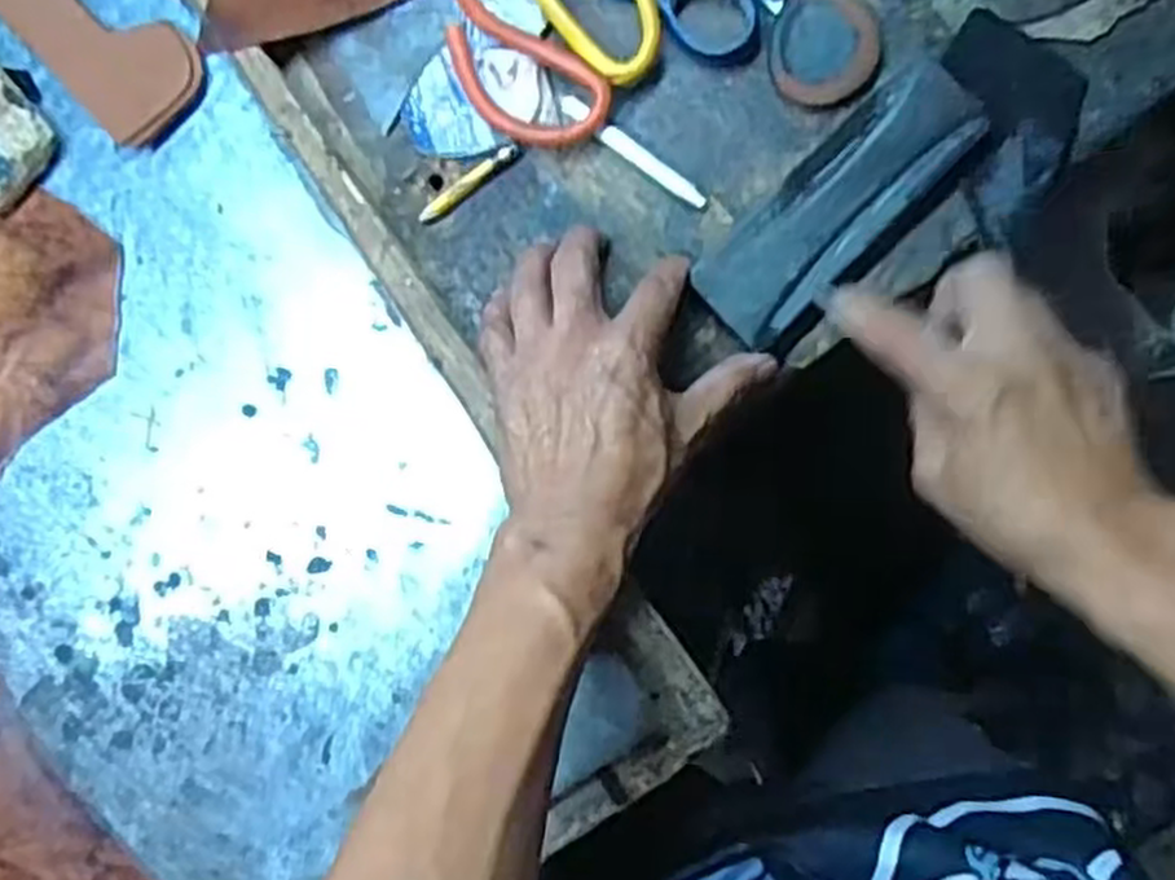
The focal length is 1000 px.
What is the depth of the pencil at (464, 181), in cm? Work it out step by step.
Opposite edges: (419, 222), (515, 145)
Real span parallel to the image plane ≈ 6.1 cm
Span in the image = √((515 - 419)² + (222 - 145)²) = 123 px
Distance = focal length × real span / span in the image = 1000 × 6.1 / 123 = 49.6 cm
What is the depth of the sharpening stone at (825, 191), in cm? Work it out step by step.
Opposite edges: (724, 324), (964, 88)
Real span parallel to the image plane ≈ 15.8 cm
Span in the image = √((964 - 724)² + (324 - 88)²) = 337 px
Distance = focal length × real span / span in the image = 1000 × 15.8 / 337 = 46.9 cm
